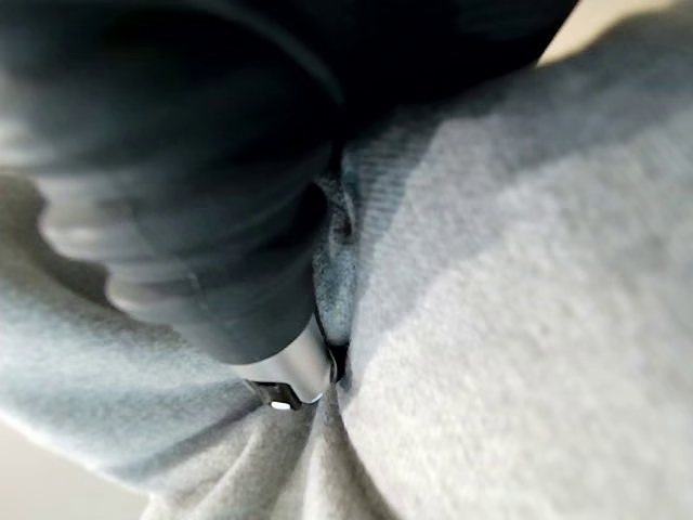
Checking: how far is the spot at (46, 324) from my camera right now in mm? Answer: 76 millimetres
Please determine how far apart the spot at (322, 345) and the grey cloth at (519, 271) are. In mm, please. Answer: 53 millimetres
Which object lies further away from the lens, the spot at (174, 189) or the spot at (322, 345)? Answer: the spot at (322, 345)
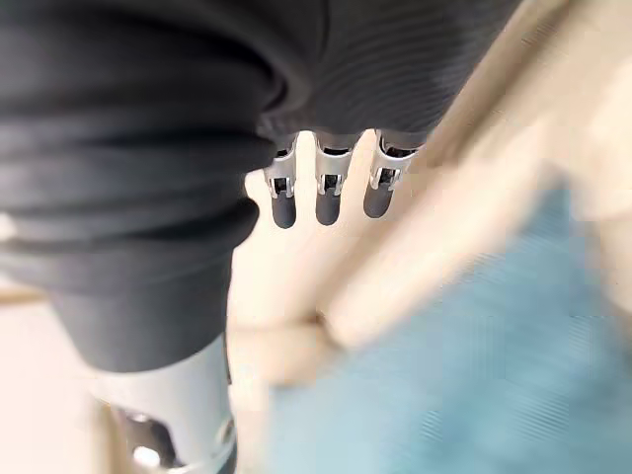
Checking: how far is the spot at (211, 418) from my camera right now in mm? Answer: 70 millimetres
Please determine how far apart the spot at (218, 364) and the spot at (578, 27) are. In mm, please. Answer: 194 millimetres
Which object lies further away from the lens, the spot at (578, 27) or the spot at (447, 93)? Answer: the spot at (578, 27)
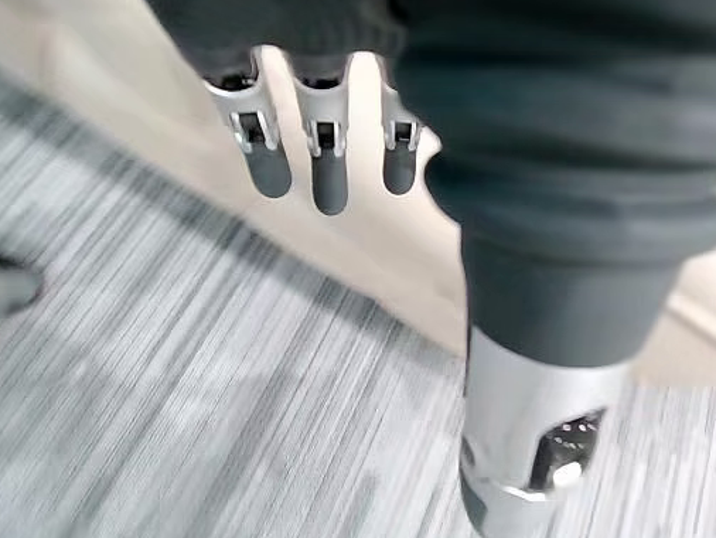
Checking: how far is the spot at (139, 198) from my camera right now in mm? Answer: 590 millimetres
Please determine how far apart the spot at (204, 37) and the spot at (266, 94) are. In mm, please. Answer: 52 millimetres
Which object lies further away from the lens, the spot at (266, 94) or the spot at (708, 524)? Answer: the spot at (708, 524)
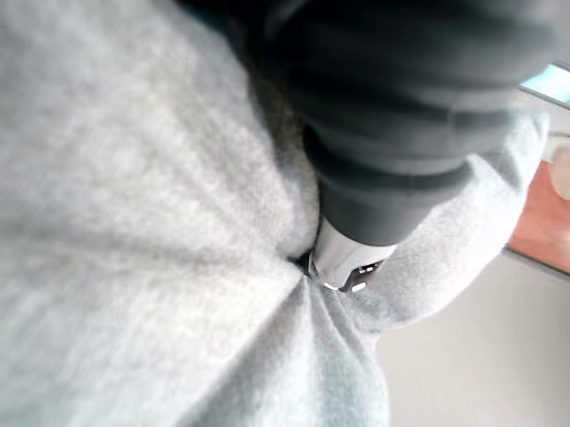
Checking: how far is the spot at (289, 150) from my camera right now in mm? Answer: 75 millimetres
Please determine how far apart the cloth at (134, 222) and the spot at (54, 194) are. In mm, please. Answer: 63 millimetres
